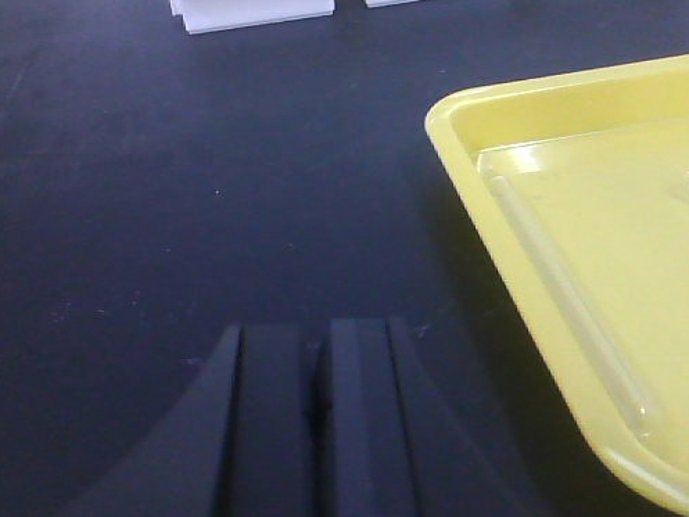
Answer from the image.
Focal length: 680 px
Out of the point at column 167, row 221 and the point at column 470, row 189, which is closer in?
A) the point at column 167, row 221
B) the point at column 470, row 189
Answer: B)
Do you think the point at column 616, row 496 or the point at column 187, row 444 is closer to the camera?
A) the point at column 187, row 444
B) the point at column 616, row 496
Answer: A)
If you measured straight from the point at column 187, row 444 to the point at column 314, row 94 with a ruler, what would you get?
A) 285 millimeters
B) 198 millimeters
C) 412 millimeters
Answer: C)
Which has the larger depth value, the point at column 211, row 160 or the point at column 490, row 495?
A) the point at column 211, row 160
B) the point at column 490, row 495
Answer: A)
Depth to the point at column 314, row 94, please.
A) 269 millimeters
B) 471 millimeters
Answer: B)
